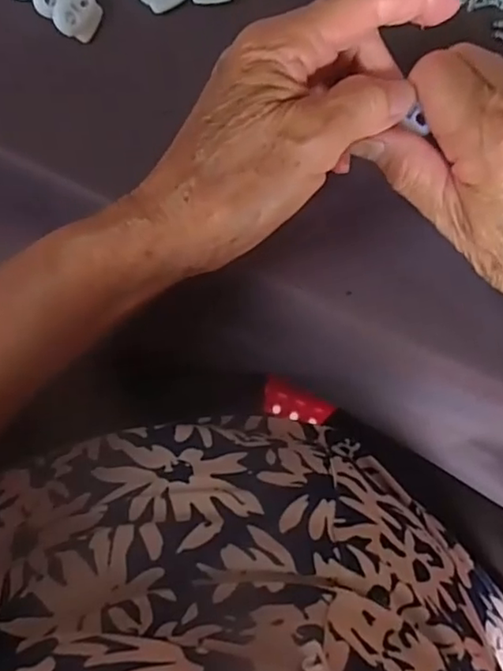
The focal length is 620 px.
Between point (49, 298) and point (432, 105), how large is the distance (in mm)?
158

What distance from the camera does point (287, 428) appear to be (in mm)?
348

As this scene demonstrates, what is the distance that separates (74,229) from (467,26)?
216mm

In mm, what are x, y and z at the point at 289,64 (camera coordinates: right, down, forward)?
(13, -94, 213)

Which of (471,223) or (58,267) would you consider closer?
(58,267)

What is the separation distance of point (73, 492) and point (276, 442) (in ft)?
0.34

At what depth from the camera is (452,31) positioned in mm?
296

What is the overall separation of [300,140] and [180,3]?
0.12 metres

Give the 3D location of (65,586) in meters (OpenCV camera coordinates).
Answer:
(-0.075, 0.101, 0.252)

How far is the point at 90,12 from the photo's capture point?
0.27 metres

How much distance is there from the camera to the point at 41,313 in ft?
0.70

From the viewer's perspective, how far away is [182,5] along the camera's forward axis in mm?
277

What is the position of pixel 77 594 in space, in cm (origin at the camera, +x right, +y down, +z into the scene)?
(-6.9, 10.3, 24.9)

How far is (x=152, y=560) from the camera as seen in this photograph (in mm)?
255

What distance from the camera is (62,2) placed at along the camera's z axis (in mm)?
265

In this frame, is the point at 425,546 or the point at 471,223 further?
the point at 425,546

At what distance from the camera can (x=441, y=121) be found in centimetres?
23.2

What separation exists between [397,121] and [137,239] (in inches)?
4.42

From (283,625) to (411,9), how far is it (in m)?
0.23

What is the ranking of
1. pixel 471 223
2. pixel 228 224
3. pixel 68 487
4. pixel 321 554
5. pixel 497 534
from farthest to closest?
pixel 497 534
pixel 68 487
pixel 321 554
pixel 471 223
pixel 228 224

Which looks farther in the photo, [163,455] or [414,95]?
[163,455]

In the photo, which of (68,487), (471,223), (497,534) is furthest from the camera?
(497,534)

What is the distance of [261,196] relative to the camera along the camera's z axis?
208mm
